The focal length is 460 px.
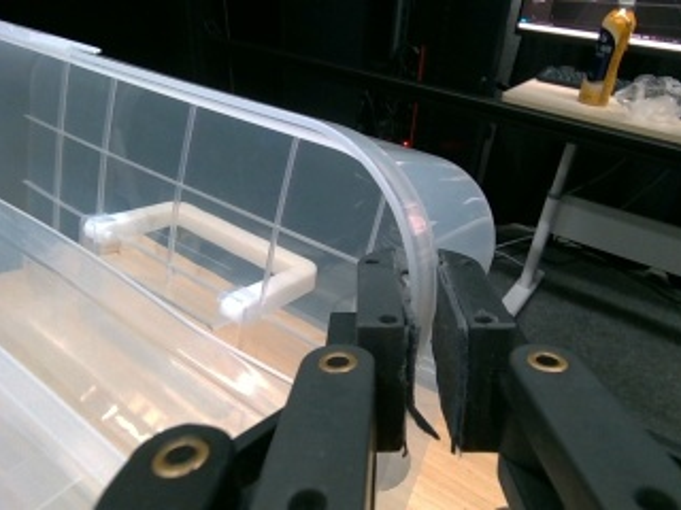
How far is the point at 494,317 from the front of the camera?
0.08 meters

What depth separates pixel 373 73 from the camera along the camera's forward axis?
107.5 centimetres

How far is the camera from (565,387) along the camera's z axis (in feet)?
0.20

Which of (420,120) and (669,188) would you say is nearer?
(669,188)

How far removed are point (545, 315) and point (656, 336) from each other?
358 millimetres

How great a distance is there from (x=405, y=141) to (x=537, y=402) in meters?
1.94

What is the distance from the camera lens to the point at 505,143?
171.1 centimetres

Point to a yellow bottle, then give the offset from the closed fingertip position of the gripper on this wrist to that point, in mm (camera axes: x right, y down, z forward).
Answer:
(605, 41), offset (543, -462, 819)

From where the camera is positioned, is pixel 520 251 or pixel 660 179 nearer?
pixel 660 179

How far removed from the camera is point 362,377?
0.07m

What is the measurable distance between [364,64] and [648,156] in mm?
1018

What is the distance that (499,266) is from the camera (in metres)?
1.71

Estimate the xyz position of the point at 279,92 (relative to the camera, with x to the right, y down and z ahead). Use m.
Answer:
(-0.188, -0.514, 1.478)

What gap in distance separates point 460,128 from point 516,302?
69.1 cm

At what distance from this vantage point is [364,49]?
153.1cm

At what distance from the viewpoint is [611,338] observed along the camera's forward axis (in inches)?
55.28

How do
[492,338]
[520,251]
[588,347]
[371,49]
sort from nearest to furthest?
[492,338]
[588,347]
[371,49]
[520,251]

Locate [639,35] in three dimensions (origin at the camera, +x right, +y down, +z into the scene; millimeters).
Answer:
(758, -559, 1106)
